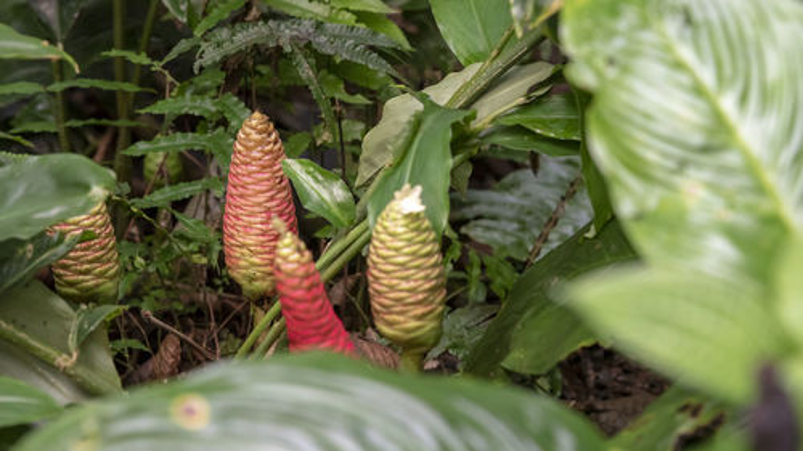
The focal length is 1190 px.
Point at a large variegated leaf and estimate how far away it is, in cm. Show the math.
Pixel: (318, 411)
Edge pixels: (20, 445), (583, 421)
Apparent size = sqrt((583 - 20)**2 + (445 - 421)**2) = 564 px
Physical size ~ 22.6 cm
Distance = focal length * physical size / apparent size = 1190 * 22.6 / 564 = 47.7 cm
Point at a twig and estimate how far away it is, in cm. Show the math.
Pixel: (553, 220)
Edge pixels: (525, 267), (580, 175)
Apparent size = sqrt((580 - 525)**2 + (267 - 175)**2) = 107 px
Physical size ~ 9.4 cm
Distance = focal length * physical size / apparent size = 1190 * 9.4 / 107 = 104.5 cm
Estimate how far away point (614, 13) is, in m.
0.548
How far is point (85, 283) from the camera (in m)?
0.702
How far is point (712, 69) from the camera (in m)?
0.541
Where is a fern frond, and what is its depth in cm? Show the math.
Pixel: (182, 143)
Edge pixels: (122, 151), (230, 137)
Apparent size = sqrt((230 - 122)**2 + (151 - 137)**2) = 109 px
Physical size ~ 7.8 cm
Distance = focal length * physical size / apparent size = 1190 * 7.8 / 109 = 85.2 cm
